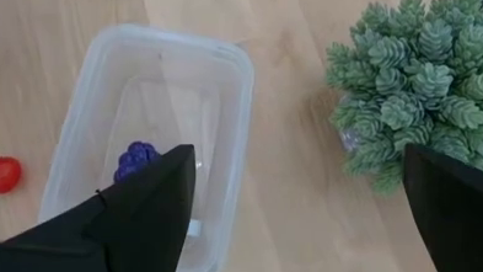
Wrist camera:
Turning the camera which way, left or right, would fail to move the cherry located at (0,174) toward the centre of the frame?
Right
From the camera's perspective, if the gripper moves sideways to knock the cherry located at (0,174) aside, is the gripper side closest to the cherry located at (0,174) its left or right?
Left
